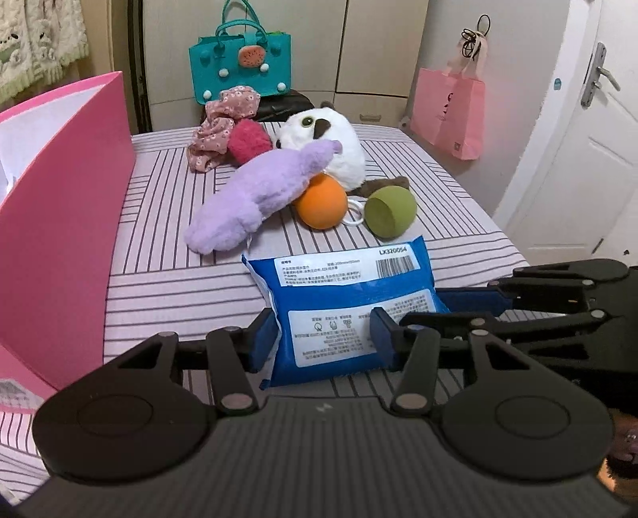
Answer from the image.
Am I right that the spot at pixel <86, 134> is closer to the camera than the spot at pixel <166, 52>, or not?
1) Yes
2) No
1
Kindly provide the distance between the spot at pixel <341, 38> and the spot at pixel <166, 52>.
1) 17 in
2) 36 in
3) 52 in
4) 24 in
4
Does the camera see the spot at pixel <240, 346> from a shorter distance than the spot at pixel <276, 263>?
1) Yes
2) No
1
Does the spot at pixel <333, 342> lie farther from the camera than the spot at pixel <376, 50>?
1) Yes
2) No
2
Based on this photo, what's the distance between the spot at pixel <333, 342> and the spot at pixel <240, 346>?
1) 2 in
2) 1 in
1
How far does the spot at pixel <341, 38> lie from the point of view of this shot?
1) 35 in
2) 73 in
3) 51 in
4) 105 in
1
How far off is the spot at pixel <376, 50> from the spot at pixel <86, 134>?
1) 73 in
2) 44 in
2
